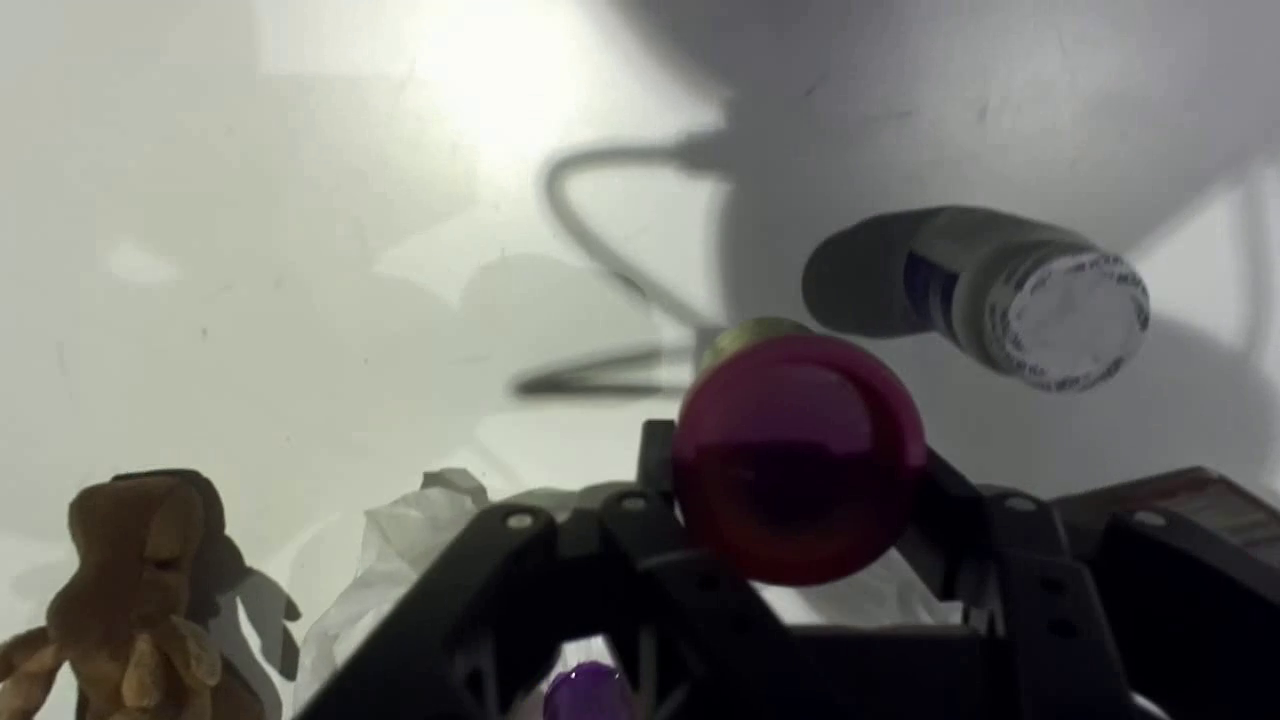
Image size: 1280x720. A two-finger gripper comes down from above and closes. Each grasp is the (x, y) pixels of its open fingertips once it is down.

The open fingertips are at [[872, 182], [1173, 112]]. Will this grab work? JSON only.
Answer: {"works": false, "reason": "misses"}

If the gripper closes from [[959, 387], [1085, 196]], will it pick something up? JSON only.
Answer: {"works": true}

